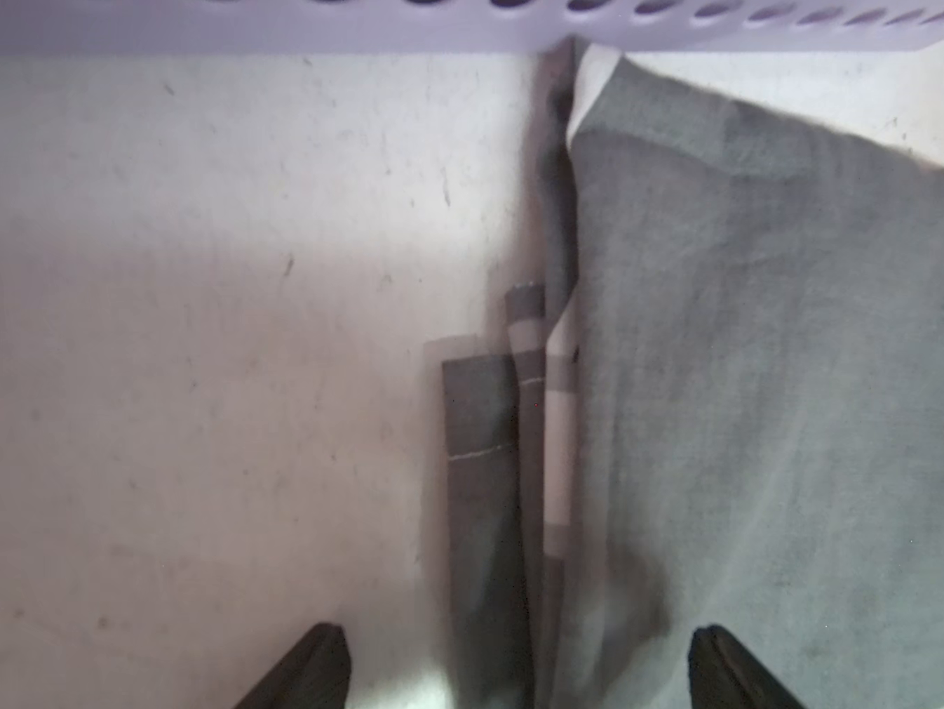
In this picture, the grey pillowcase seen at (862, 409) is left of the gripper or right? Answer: Right.
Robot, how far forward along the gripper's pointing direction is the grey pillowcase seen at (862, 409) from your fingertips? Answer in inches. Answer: 1.6 in.
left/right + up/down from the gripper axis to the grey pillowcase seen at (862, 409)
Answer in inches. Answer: Right 3.4 in; up 1.2 in.
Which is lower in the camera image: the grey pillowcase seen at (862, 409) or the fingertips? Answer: The fingertips.
